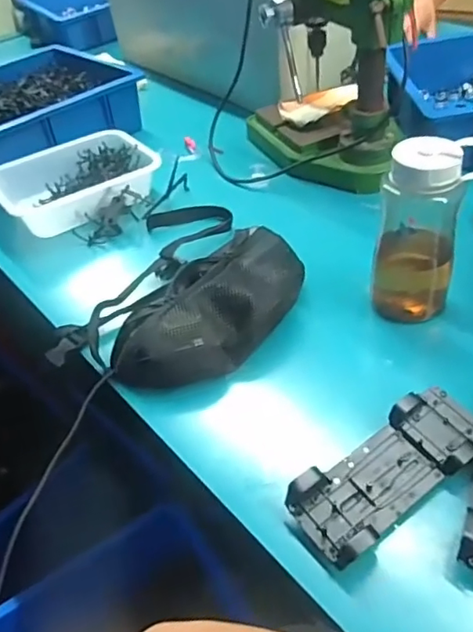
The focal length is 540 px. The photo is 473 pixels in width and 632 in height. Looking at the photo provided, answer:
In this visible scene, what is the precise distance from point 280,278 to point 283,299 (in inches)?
1.01

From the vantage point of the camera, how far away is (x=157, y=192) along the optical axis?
35.45 inches

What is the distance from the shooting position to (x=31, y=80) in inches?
39.61

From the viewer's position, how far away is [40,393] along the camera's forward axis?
1213 mm

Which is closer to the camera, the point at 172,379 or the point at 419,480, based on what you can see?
the point at 419,480

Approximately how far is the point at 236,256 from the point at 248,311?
3.89 inches

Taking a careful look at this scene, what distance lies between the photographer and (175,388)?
604 mm

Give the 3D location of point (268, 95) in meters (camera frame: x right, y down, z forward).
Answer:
(0.061, -0.419, 1.016)

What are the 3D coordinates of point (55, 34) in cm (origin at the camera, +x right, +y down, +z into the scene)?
(-47.1, -73.6, 142.1)

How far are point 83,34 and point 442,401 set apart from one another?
52.46 inches

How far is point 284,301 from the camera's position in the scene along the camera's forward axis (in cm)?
60.5

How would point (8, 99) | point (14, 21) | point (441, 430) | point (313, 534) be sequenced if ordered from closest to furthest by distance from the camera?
point (313, 534) < point (441, 430) < point (8, 99) < point (14, 21)

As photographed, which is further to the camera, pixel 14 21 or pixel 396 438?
pixel 14 21

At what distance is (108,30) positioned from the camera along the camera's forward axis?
139.5cm

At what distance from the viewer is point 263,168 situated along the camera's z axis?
92.9 centimetres

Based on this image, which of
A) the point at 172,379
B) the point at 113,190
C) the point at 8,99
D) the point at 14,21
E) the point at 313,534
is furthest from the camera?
the point at 14,21

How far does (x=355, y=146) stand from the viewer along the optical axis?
2.734 ft

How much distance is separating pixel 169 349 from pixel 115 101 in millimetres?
624

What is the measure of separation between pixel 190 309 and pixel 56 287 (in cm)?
28.4

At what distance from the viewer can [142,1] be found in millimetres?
1207

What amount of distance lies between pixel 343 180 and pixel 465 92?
37.0cm

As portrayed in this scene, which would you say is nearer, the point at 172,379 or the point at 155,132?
the point at 172,379

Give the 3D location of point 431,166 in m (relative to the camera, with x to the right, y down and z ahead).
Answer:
(0.188, -0.144, 0.509)
